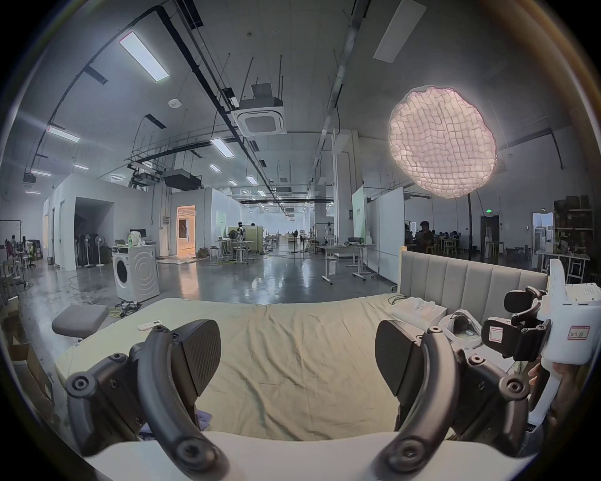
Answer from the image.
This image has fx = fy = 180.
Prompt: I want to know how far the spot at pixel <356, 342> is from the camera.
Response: 70.4 cm

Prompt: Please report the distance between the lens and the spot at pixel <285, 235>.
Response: 734.7 cm

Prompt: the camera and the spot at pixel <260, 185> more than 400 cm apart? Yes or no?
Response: yes

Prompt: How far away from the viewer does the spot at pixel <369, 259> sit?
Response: 434.9 cm

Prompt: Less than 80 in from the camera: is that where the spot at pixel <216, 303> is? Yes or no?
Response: yes

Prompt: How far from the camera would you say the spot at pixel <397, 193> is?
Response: 279.6 cm

